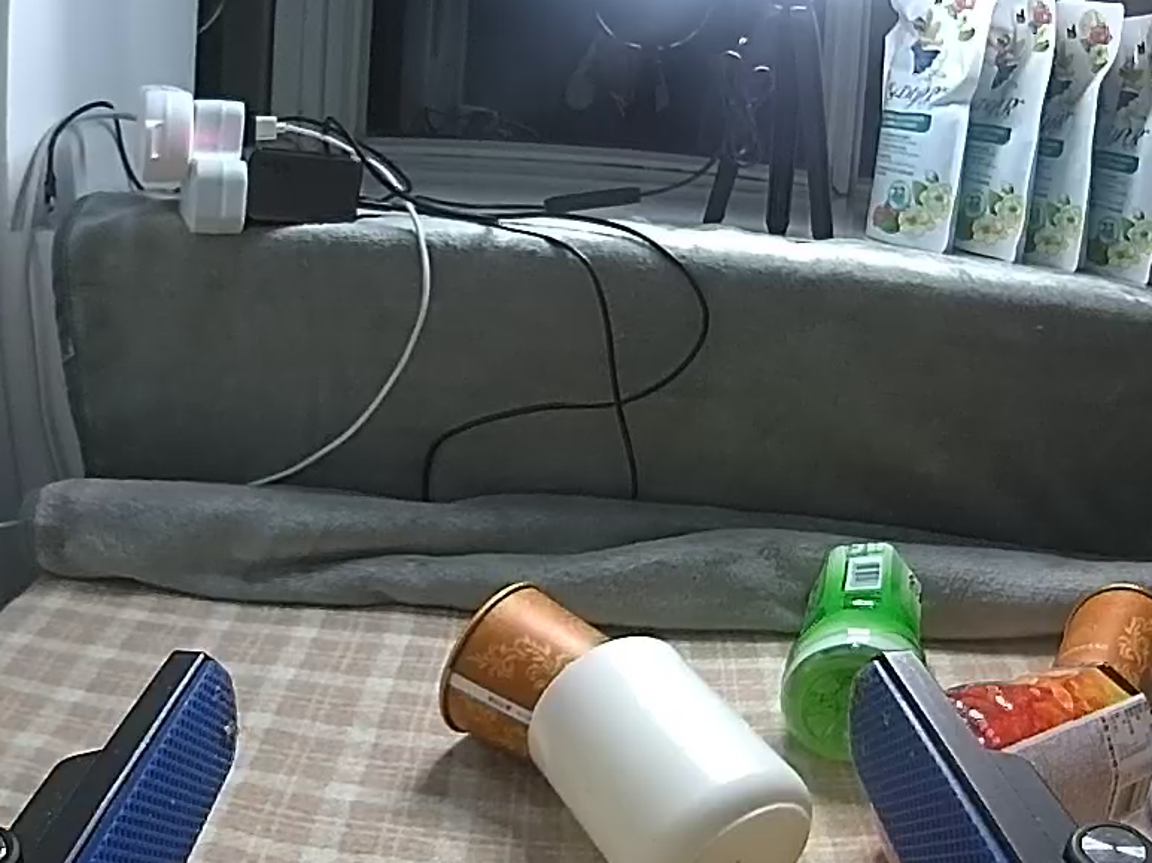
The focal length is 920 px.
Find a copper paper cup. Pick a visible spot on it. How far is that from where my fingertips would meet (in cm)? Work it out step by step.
Where the fingertips would meet: pixel (542, 655), depth ≈ 13.1 cm
Copper paper cup: pixel (523, 638), depth ≈ 36.3 cm
Ahead = object depth − fingertip depth = 36.3 − 13.1 = 23.2 cm
Right of the fingertips ≈ -0.8 cm
Down from the fingertips ≈ 5.5 cm
Total distance = √(ahead² + right² + down²) = √(23.2² + (-0.8)² + 5.5²) = 23.9 cm
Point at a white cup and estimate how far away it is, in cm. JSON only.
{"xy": [696, 814], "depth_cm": 27.1}
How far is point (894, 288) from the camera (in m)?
0.481
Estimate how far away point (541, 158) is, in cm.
124.2
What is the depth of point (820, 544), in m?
0.489
